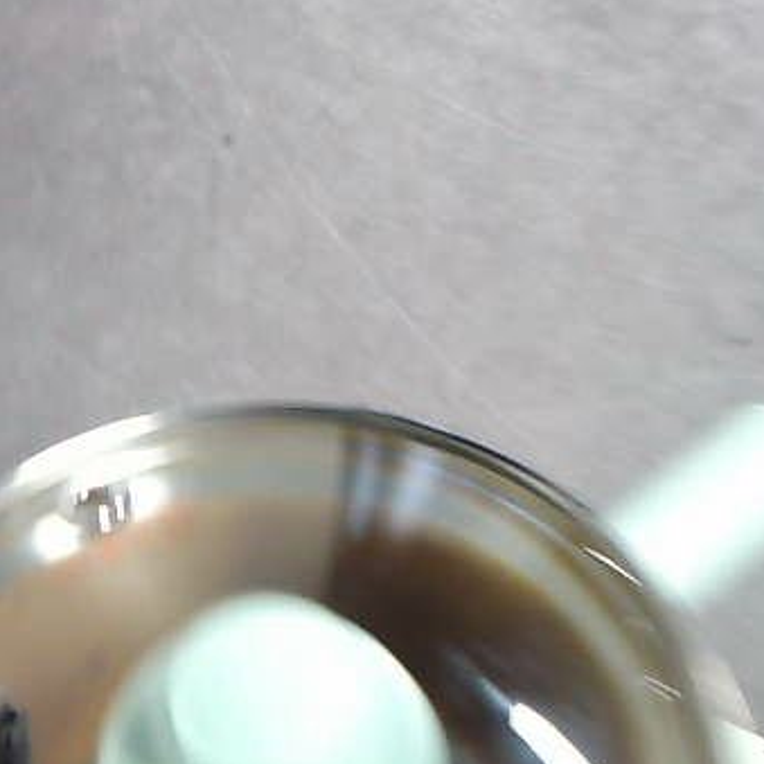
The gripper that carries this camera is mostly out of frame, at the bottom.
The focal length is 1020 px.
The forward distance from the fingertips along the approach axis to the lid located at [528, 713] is 2.4 in.
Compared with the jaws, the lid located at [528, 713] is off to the right.
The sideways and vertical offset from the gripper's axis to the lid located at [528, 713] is 0.8 in to the right and 1.5 in down.
